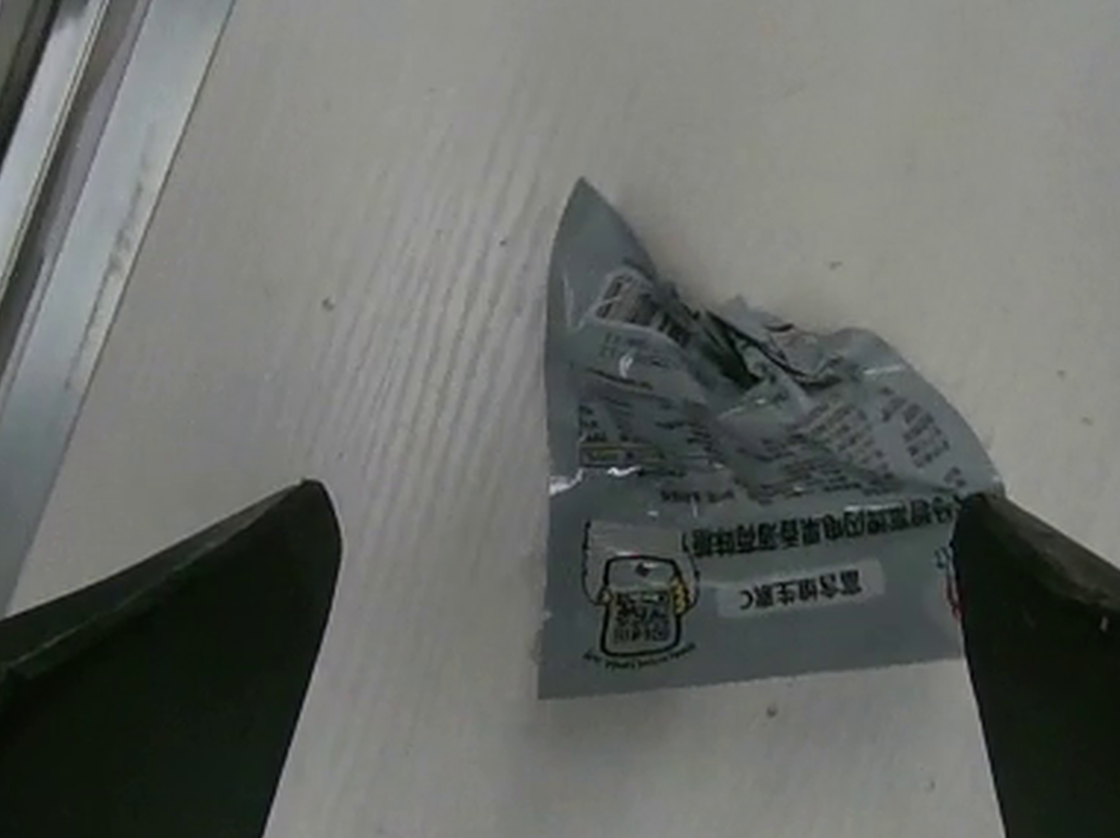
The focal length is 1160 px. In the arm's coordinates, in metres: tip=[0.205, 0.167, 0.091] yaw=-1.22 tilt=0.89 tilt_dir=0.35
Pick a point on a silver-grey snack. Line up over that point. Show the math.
Silver-grey snack: at (762, 474)
Spot straight below the gripper: (656, 472)
Offset right in the picture ≈ 0.020 m
Offset up in the picture ≈ 0.000 m
Picture right, in the arm's axes = (cos(yaw), sin(yaw)) = (cos(-1.22), sin(-1.22)) = (0.344, -0.939)
Picture up, in the arm's axes = (-sin(yaw), cos(yaw)) = (0.939, 0.344)
Move = offset right * picture right + offset up * picture up = 0.020 * (0.344, -0.939) + 0.000 * (0.939, 0.344) = (0.007, -0.019) m
Goal = tip + move = (0.205, 0.167) + (0.007, -0.019) = (0.212, 0.148) m
Distance to move = sqrt(0.007^2 + (-0.019)^2) = 0.02025 m
Lined up before moving (within 0.02 m)? 0.02025 >= 0.02, so no
